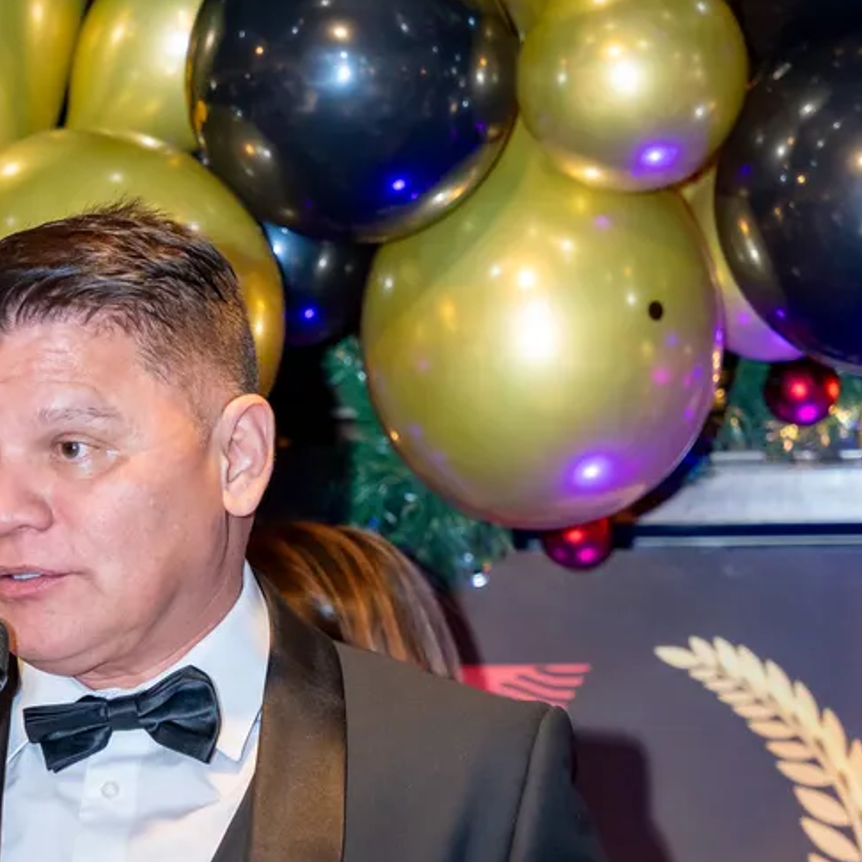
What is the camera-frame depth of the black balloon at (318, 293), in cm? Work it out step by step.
Edges: (304, 233), (305, 349)
Actual span across the view ≈ 12.3 cm
Span in pixels = √((305 − 304)² + (349 − 233)²) = 116 px
Focal length ≈ 2730 px
Distance from the camera = focal length × actual span ÷ span in pixels = 2730 × 12.3 ÷ 116 = 289.5 cm
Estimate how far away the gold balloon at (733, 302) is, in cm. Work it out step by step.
Edges: (686, 184), (771, 363)
Actual span across the view ≈ 20.8 cm
Span in pixels = √((771 − 686)² + (363 − 184)²) = 198 px
Distance from the camera = focal length × actual span ÷ span in pixels = 2730 × 20.8 ÷ 198 = 286.8 cm
